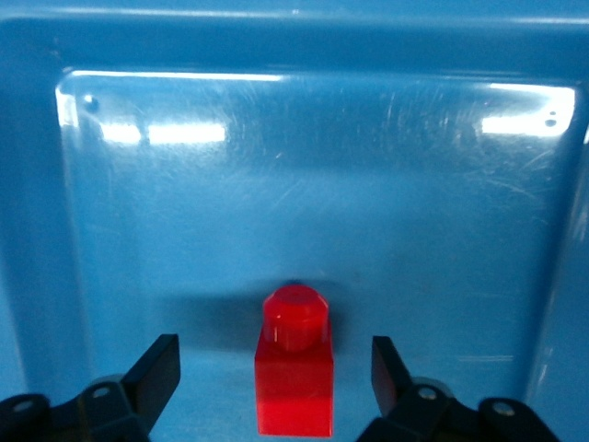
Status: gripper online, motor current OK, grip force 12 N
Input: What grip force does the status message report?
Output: 12 N
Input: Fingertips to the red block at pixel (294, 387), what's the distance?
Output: The fingertips are 3.0 centimeters from the red block at pixel (294, 387).
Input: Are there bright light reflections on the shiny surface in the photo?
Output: Yes, bright white reflections show on the surface.
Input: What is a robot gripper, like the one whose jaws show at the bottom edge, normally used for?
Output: It is normally used to grasp, hold and move objects.
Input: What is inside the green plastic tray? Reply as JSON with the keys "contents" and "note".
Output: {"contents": "a red object with a rounded top", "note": "The tray is blue, not green."}
